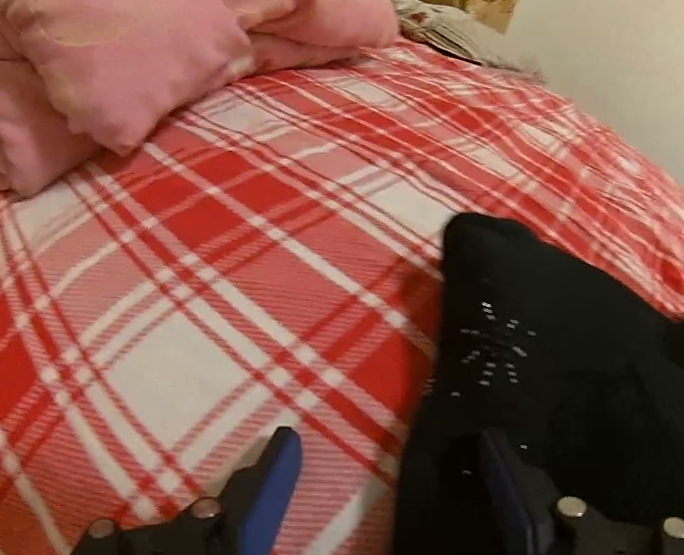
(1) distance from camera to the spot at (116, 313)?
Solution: 0.145 m
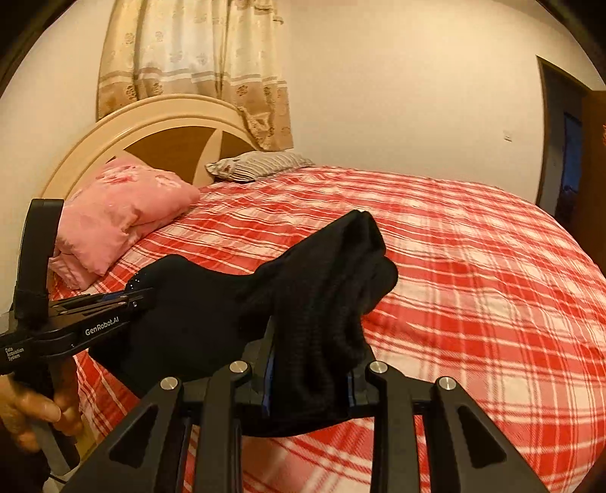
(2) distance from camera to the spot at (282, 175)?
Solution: 1.183 m
